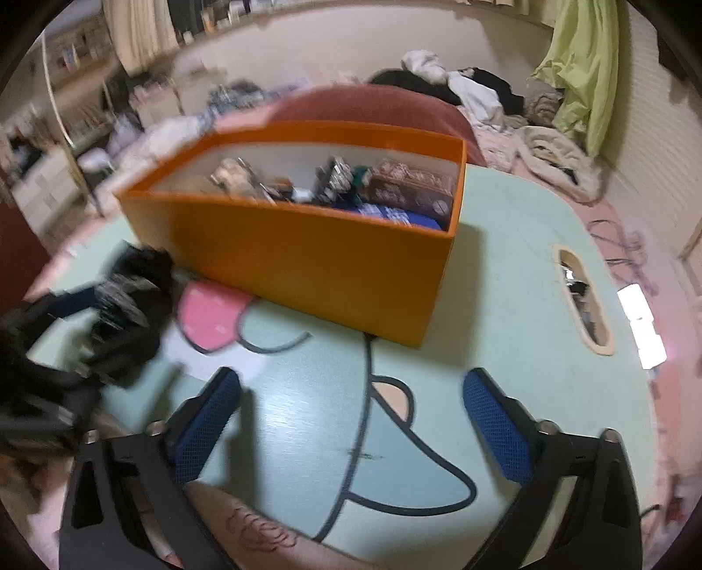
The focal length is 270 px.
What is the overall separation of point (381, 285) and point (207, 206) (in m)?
0.09

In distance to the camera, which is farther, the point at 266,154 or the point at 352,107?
the point at 352,107

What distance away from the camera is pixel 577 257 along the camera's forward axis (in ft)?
0.57

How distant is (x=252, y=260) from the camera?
0.13 metres

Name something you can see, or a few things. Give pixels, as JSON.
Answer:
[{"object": "brown carton", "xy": [415, 187]}]

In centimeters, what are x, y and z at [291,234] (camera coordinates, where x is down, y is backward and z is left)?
(-2.5, -10.7, 2.3)

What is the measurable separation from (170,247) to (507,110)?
1155 millimetres

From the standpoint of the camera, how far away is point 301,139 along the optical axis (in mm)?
221

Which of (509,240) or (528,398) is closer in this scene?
(528,398)

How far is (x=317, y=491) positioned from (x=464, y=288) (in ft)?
0.46

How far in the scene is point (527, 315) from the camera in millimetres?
144

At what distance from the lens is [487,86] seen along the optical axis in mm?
715

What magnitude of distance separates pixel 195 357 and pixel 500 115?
102.9cm

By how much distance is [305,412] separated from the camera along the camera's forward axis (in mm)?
117

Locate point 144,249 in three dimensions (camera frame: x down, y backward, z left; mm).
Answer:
(-31, -147, 140)

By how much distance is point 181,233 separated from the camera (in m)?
0.14

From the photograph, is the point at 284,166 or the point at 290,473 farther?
the point at 284,166

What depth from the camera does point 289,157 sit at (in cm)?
23.7
